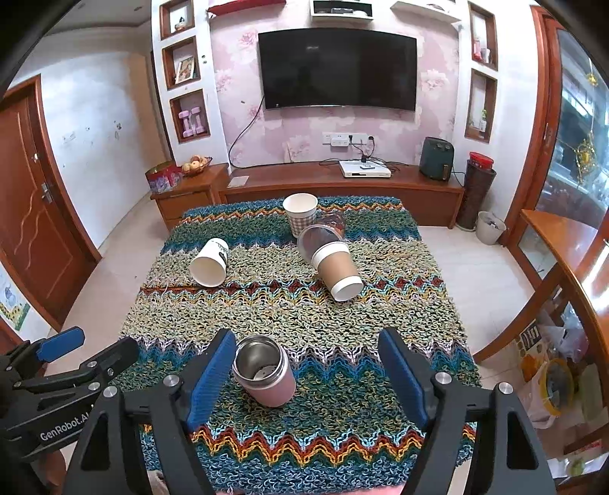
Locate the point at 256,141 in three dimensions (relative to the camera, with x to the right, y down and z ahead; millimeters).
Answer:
(-390, -954, 1557)

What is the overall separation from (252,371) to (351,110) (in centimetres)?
172.7

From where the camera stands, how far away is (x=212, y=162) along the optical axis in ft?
5.059

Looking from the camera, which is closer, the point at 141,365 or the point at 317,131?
the point at 141,365

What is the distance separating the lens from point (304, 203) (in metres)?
0.474

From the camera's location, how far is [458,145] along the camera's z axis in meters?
1.385

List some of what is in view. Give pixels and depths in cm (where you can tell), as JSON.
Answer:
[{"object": "woven table cover", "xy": [305, 316], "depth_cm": 37.9}, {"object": "small cabinet", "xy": [183, 194], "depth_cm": 130.8}, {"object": "wooden TV bench", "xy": [343, 183], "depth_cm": 139.5}, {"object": "wooden side table", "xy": [571, 244]}, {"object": "checked paper cup", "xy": [300, 213], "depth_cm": 46.0}, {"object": "white paper cup", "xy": [210, 263], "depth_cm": 40.1}]

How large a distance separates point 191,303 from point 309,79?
1558 millimetres

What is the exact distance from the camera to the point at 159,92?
1.081 metres

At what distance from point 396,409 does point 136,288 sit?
1698 millimetres

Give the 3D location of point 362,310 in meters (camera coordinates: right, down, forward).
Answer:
(0.090, 0.069, 0.379)

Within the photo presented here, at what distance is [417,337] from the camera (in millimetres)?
331

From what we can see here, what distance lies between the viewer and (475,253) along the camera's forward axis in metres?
1.395

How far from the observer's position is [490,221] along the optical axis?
1438mm

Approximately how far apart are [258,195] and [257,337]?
1.364 m

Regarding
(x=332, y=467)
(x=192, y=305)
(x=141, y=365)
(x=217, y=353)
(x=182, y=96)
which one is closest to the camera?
(x=217, y=353)

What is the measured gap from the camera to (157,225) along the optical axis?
187.7 cm
